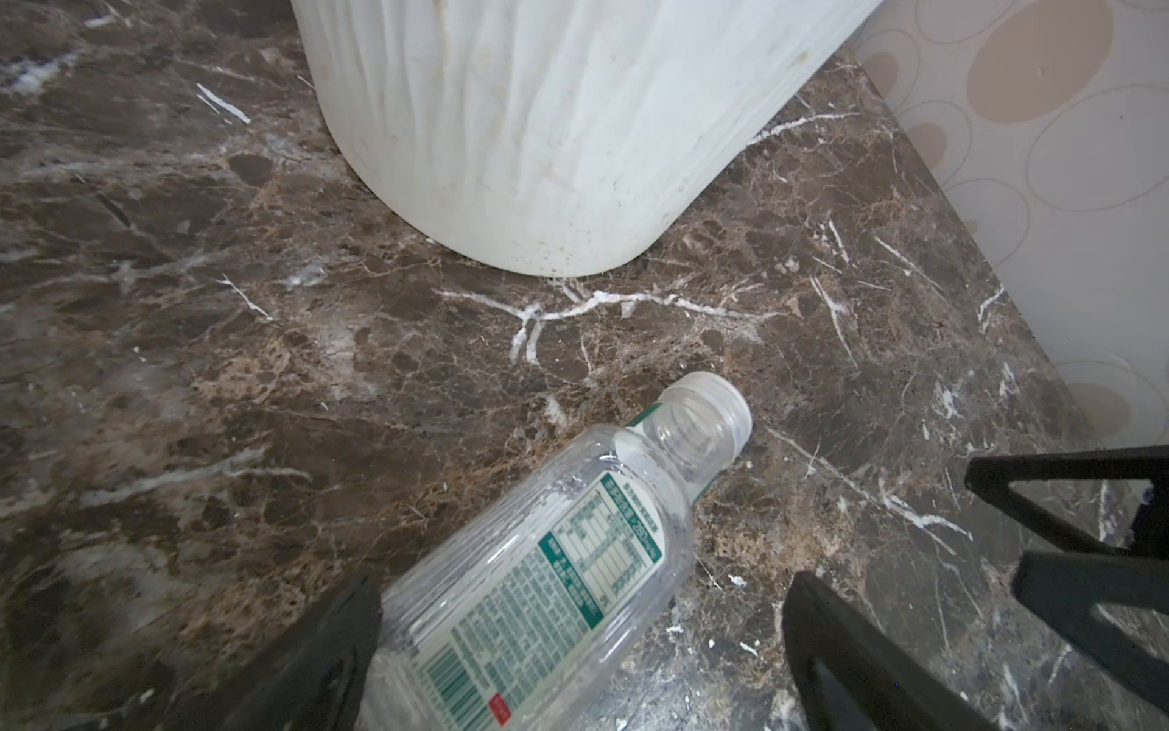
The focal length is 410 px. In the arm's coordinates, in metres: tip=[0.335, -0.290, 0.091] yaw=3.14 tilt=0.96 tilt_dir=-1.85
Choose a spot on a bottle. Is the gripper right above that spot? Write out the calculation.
Bottle: pixel (513, 620)
Going straight down, the gripper lands at: (547, 597)
Offset right in the image ≈ -0.009 m
Offset up in the image ≈ -0.005 m
Image right, in the arm's axes = (cos(yaw), sin(yaw)) = (cos(3.14), sin(3.14)) = (-1.000, 0.002)
Image up, in the arm's axes = (-sin(yaw), cos(yaw)) = (-0.002, -1.000)
Move = offset right × image right + offset up × image up = -0.009 × (-1.000, 0.002) + (-0.005) × (-0.002, -1.000) = (0.009, 0.005) m
New position = tip + move = (0.335, -0.290) + (0.009, 0.005) = (0.344, -0.285) m
Length of the move = √(0.009² + 0.005²) = 0.010 m
Lined up (within 0.02 m)? 0.010 < 0.02, so yes
